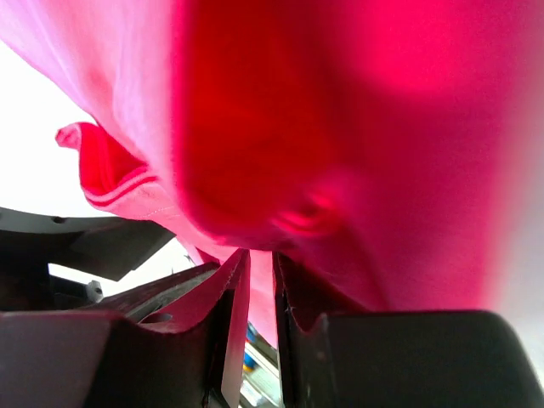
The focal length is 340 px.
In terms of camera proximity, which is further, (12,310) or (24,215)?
(24,215)

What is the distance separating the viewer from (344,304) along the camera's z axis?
0.265 feet

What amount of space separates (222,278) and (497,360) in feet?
0.270

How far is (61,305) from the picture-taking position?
0.658ft

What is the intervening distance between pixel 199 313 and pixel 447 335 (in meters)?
0.056

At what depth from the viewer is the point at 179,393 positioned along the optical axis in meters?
0.060

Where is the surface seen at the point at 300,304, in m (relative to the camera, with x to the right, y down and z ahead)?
(0.006, 0.024, 0.081)

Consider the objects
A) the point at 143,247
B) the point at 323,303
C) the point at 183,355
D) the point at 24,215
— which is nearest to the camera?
the point at 183,355

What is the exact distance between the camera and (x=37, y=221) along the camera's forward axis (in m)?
0.201

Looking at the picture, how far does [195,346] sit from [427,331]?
5.0 centimetres

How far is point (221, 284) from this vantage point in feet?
0.325

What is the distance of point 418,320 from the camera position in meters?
0.033

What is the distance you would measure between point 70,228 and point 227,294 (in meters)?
0.155

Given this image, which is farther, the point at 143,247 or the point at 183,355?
the point at 143,247

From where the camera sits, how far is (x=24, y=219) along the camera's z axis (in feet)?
0.647

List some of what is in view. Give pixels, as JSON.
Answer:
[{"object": "red t-shirt", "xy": [340, 127]}]

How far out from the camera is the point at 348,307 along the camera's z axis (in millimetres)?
79

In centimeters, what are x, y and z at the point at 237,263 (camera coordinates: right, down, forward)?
(-1.3, 2.1, 12.3)
